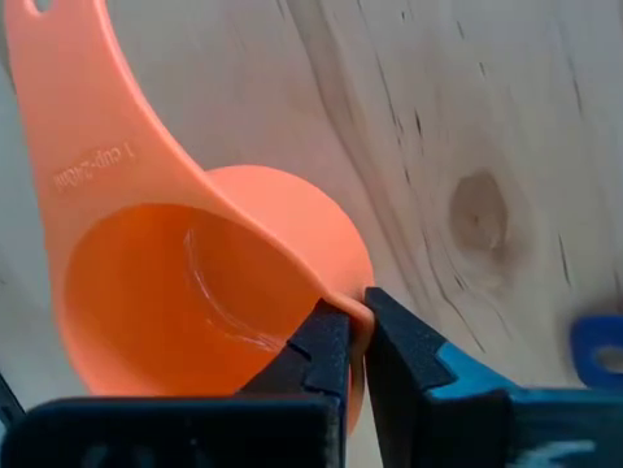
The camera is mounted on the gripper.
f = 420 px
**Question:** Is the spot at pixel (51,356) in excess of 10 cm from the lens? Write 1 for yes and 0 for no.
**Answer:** 1

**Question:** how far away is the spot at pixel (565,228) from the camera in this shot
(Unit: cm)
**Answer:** 12.5

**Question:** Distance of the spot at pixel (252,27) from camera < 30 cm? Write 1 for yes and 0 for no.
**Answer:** 1

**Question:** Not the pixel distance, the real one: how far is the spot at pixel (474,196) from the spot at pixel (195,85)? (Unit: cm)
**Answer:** 9.9

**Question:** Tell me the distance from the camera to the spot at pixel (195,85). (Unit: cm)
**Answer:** 14.3

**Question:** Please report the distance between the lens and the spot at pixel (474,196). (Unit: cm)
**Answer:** 13.0

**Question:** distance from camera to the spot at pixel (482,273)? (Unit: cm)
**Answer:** 13.7

